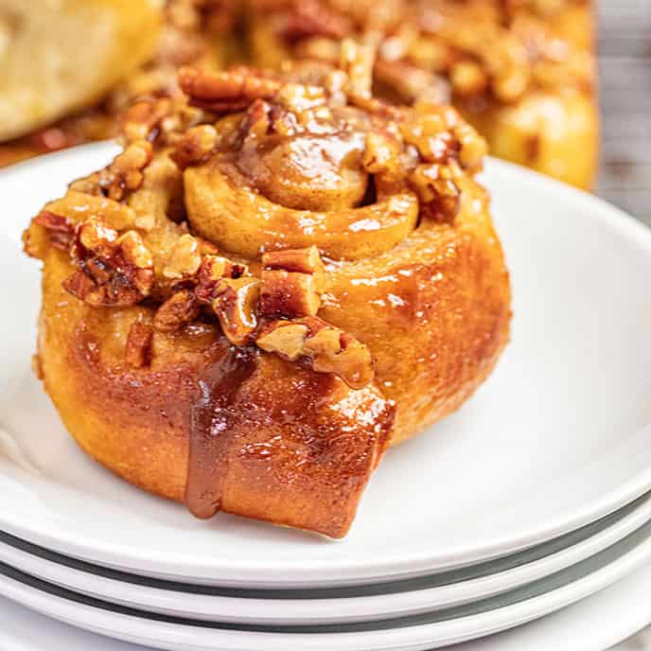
Prompt: How wide is the maple pecan sticky bun located at 268,294, for grasping purposes?
a) 0.09 m
b) 0.18 m
Response: a) 0.09 m

Prompt: How long is the pecan piece located at 320,348? Roughly is fine.
Response: 0.02 m.

Prompt: How far away does the pecan piece located at 320,348 sit from the point where this was shot?
a) 0.39 m
b) 0.67 m
c) 0.22 m
Response: a) 0.39 m

